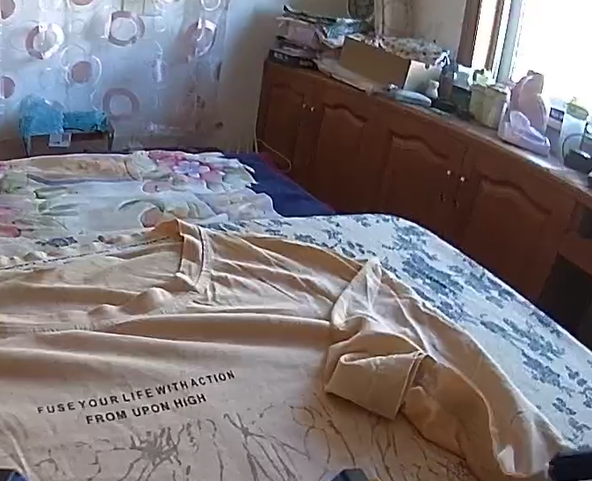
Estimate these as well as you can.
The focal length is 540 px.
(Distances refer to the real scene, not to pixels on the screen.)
Going straight from the point at (435, 3) to the point at (24, 113) covers 1.67 m.
The offset in depth of the point at (24, 113) relative to the point at (222, 180) is 0.39 m.
The camera depth at the point at (227, 196) is 1.32 m.
The z-distance from the camera to the point at (28, 78) is 1.78 m.
Between the point at (554, 170) and the point at (19, 134), the one that comes first in depth is the point at (554, 170).
Between the point at (227, 196) and the point at (19, 134), the distance is 1.04 m.
The point at (435, 3) appears at a camera distance of 2.03 m.
